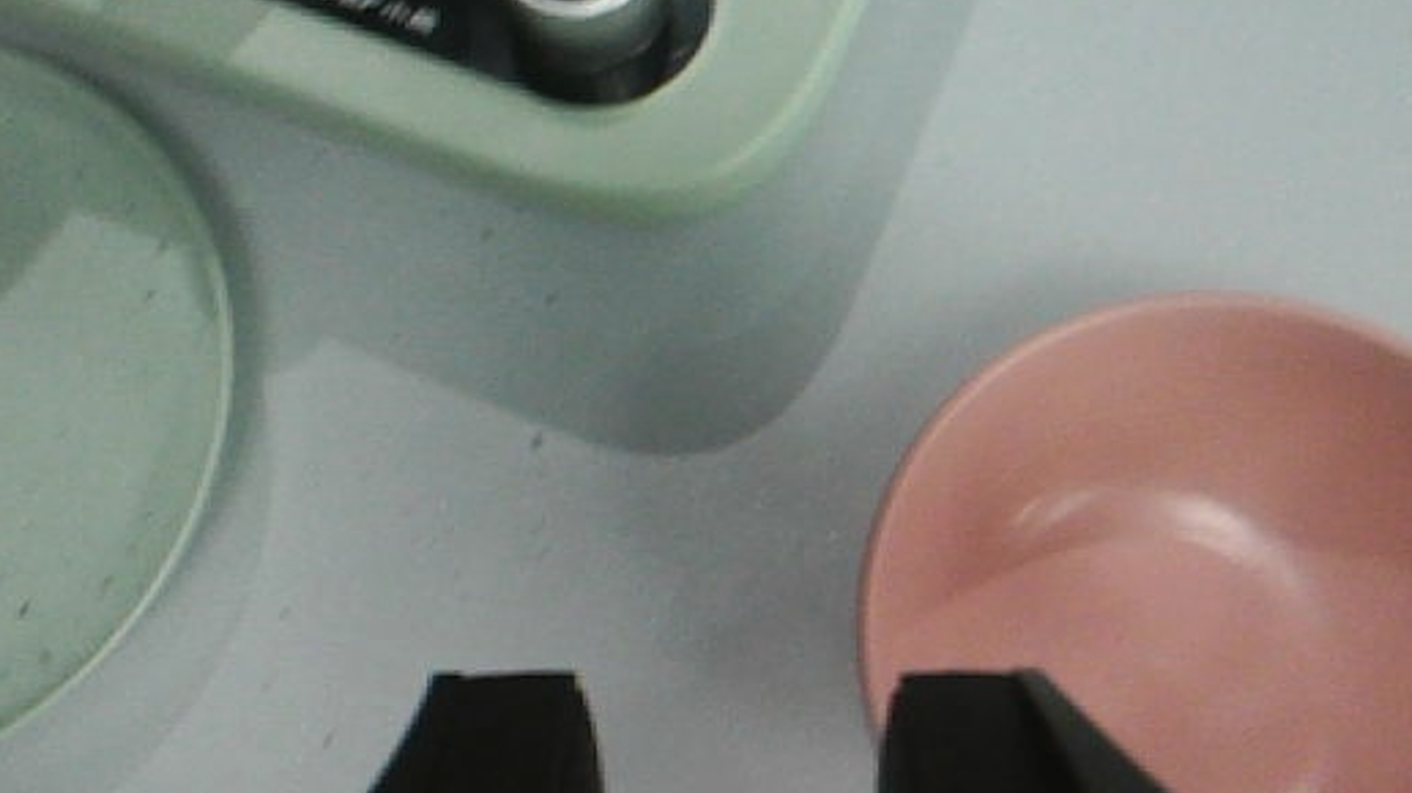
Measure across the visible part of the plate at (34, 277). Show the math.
True span ≈ 15.0 cm
Opposite edges: (36, 61), (36, 704)
Span in the image = 704 − 61 = 643 px
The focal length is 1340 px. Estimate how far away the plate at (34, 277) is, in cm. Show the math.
Distance = focal length × true span / span in the image = 1340 × 15.0 / 643 = 31.3 cm
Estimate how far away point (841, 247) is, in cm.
32.7
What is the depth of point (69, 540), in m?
0.31
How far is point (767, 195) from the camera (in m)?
0.33
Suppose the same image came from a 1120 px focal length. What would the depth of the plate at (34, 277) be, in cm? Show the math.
Distance = focal length × true span / span in the image = 1120 × 15.0 / 643 = 26.1 cm
